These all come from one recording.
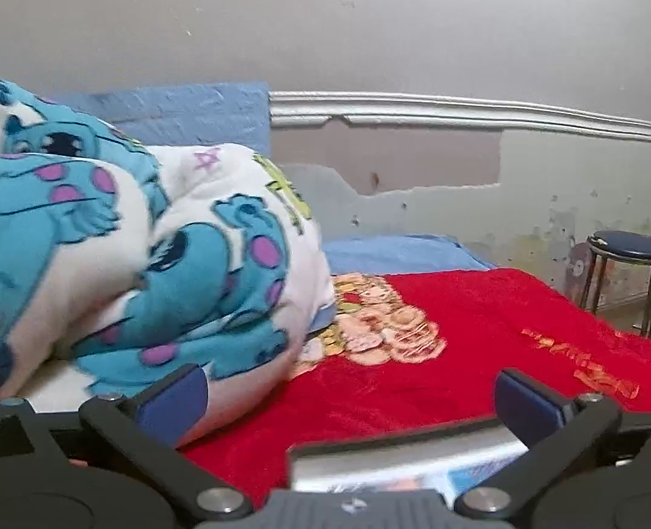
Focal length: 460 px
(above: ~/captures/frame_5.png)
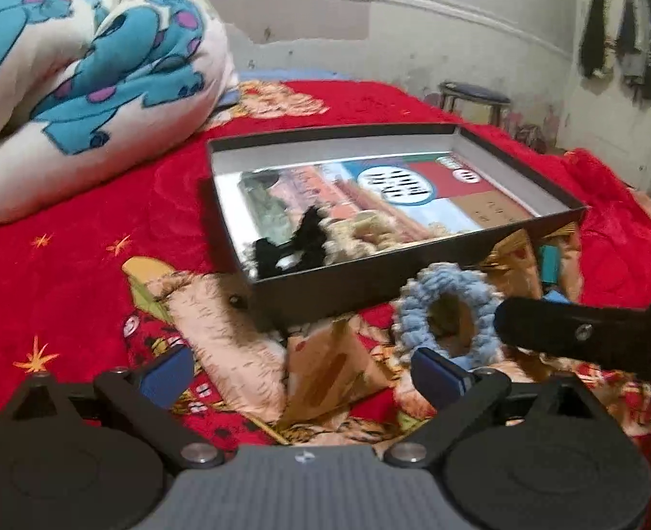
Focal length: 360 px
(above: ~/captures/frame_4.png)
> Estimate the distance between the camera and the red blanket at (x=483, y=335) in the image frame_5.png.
24.1 in.
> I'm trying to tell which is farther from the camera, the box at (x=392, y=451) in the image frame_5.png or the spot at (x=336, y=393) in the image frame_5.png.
The spot at (x=336, y=393) in the image frame_5.png.
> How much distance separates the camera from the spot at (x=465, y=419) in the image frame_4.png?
2.8 in.
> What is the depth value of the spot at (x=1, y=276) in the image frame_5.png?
12.6 in.
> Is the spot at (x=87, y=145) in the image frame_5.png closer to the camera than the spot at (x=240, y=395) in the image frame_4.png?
No.
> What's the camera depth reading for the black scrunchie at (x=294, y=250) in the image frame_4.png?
8.6 in.
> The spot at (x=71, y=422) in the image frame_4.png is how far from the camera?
2.3 in.
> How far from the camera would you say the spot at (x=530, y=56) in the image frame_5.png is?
50.9 in.
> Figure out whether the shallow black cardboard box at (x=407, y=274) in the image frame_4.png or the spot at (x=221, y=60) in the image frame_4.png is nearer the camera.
The shallow black cardboard box at (x=407, y=274) in the image frame_4.png.
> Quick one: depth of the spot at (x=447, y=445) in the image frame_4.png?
2.5 in.
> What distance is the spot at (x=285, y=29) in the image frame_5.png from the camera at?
43.1 in.
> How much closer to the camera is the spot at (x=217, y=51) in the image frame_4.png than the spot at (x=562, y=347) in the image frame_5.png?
5.9 in.
